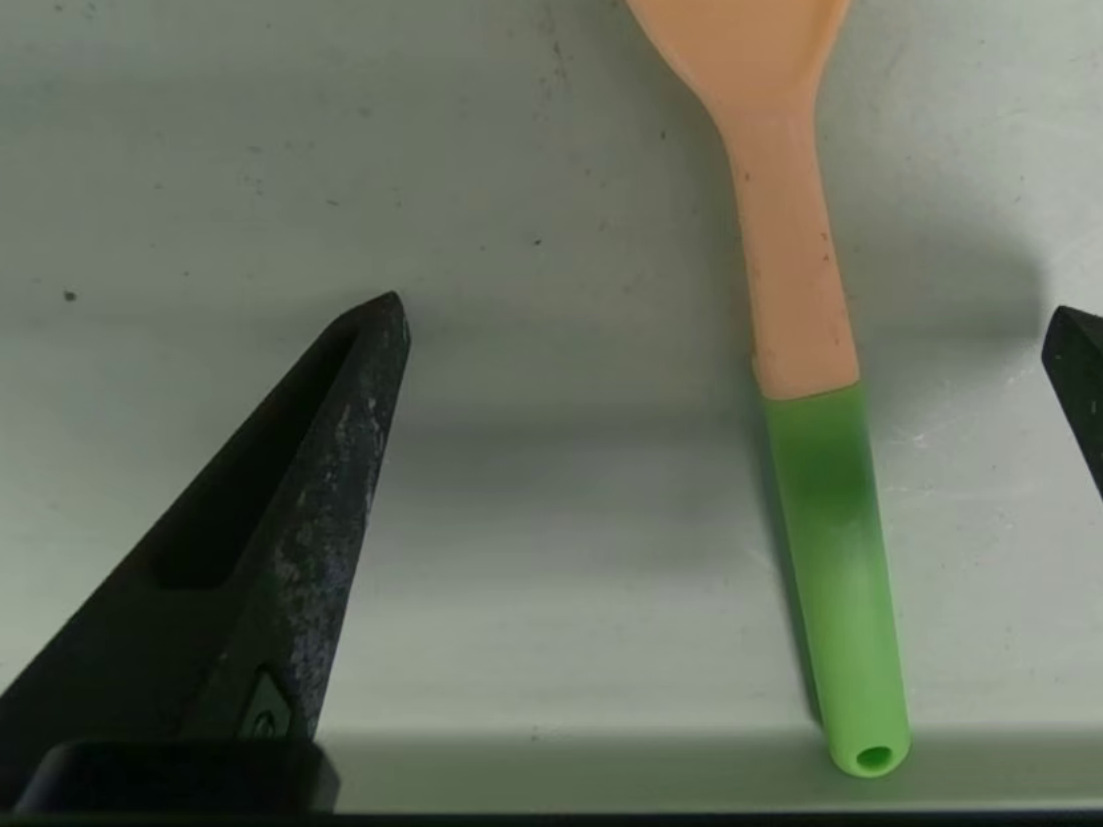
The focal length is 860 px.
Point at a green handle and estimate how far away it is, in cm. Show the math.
Pixel: (821, 446)
Edge pixels: (797, 590), (888, 577)
Size in pixels = sqrt((888 - 797)^2 + (590 - 577)^2) = 92 px
Physical size ≈ 1.4 cm
Distance = focal length * physical size / size in pixels = 860 * 1.4 / 92 = 13.1 cm
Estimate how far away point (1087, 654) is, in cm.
15.4
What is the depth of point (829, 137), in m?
0.121
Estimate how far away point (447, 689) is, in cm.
14.7
